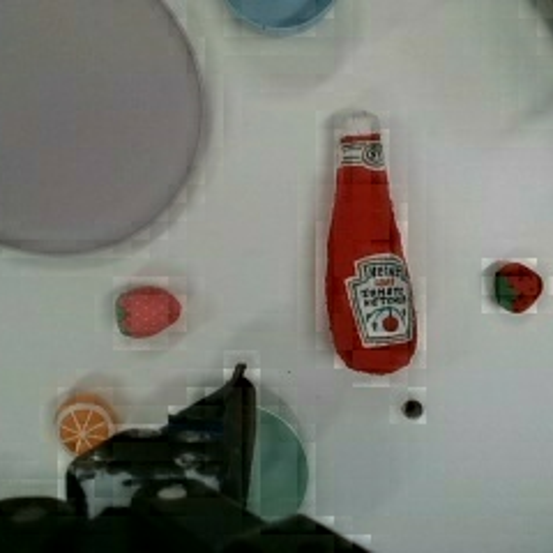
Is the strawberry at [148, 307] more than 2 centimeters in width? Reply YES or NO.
YES.
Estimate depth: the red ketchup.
54.1 centimeters.
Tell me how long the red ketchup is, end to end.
19.6 centimeters.
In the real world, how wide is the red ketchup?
5.5 centimeters.
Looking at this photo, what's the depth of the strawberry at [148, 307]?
57.6 centimeters.
